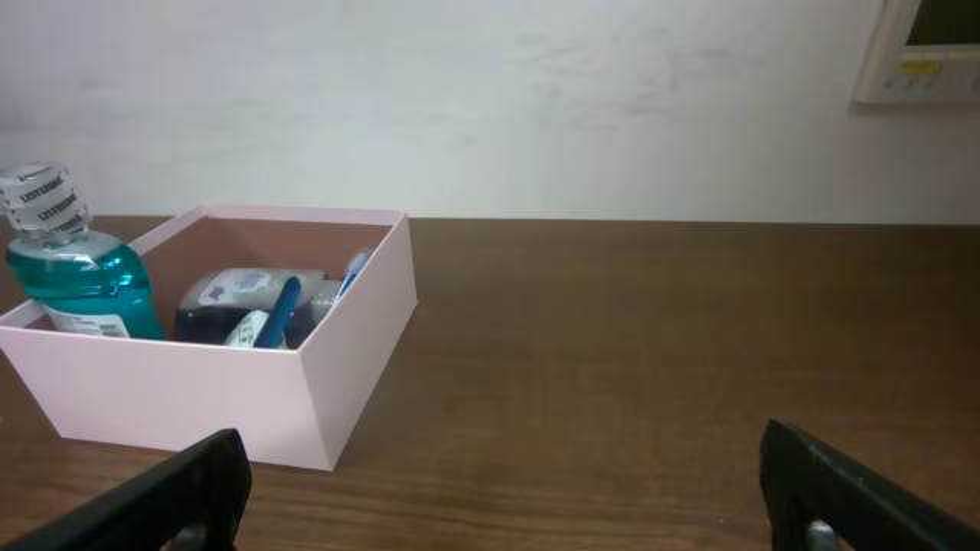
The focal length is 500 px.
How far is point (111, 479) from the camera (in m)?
0.295
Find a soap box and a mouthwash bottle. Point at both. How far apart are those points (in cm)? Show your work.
Soap box: pixel (127, 391), depth ~ 28.5 cm
Mouthwash bottle: pixel (77, 267), depth ~ 26.1 cm
Difference across the image ~ 7.2 cm
Depth difference = 28.5 - 26.1 = 2.4 cm
Total distance = sqrt(difference across the image**2 + depth difference**2) = sqrt(7.2**2 + 2.4**2) = 7.6 cm
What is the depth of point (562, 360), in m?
0.385
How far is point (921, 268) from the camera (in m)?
0.494
